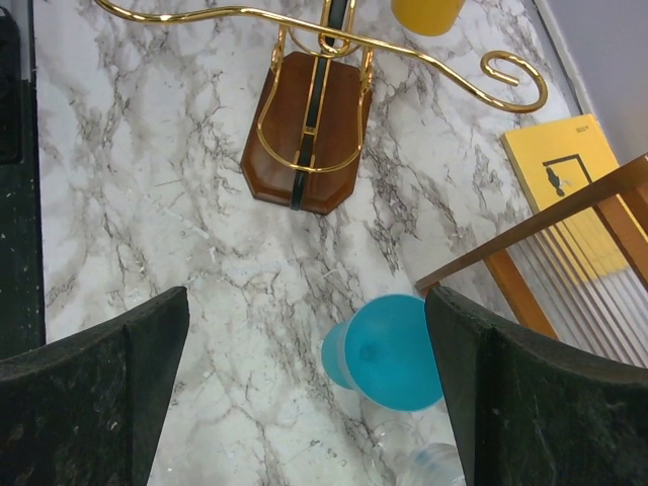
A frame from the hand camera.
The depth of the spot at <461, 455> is 0.116 metres.
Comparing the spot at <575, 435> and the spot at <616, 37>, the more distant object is the spot at <616, 37>.
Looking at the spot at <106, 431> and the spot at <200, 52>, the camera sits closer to the spot at <106, 431>.
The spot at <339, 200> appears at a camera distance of 0.476 metres.
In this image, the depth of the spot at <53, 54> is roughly 0.490 metres.
